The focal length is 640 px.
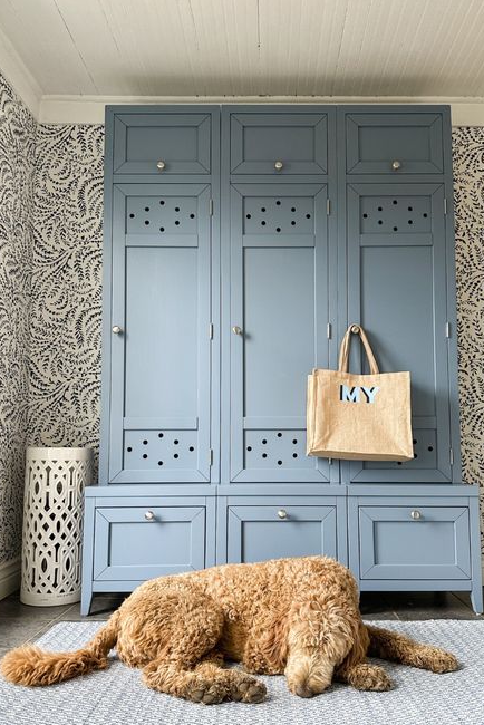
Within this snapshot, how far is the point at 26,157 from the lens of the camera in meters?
3.04

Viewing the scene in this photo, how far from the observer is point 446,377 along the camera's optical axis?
266 cm

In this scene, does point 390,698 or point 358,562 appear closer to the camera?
point 390,698

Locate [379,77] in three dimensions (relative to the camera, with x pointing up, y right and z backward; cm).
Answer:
(133, 64, -303)

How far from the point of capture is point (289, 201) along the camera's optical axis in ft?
9.01

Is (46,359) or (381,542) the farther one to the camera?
(46,359)

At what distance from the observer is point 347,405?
2547mm

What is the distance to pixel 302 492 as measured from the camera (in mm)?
2527

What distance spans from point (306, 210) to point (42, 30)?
4.36 ft

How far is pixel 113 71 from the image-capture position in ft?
9.84

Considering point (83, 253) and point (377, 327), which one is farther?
point (83, 253)

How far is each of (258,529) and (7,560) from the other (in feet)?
3.69

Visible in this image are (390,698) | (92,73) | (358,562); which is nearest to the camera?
(390,698)

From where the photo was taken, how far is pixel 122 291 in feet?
8.87

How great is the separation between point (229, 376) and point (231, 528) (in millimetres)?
610

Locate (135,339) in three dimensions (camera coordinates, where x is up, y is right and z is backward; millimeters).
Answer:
(95, -446, -2683)

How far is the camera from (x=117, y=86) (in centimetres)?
313

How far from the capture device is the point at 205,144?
2.76m

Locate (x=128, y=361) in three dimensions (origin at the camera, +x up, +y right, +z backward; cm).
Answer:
(0, -47, -267)

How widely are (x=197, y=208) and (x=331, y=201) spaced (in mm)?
568

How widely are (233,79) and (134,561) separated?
222cm

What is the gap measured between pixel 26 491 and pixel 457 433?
1808 millimetres

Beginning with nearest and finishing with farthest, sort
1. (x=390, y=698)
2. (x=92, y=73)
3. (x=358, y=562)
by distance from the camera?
1. (x=390, y=698)
2. (x=358, y=562)
3. (x=92, y=73)
